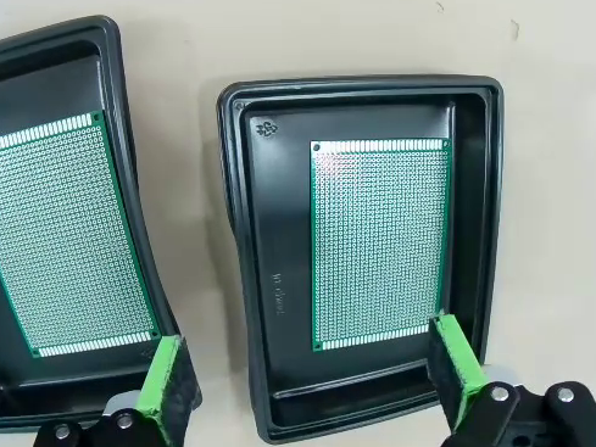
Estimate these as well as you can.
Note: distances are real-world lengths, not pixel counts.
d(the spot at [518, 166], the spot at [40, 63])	0.268m
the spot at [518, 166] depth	0.248m
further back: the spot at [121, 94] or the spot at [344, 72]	The spot at [344, 72]
